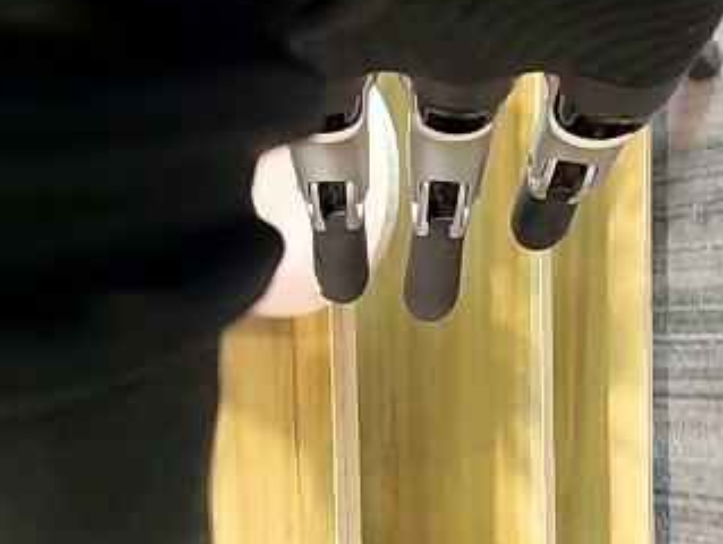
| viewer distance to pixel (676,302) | 574 millimetres. |
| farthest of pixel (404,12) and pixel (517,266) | Pixel (517,266). |
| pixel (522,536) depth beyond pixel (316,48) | 319 millimetres. |
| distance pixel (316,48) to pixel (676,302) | 582 millimetres. |
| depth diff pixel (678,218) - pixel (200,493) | 515 millimetres. |
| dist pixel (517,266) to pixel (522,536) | 156 millimetres. |
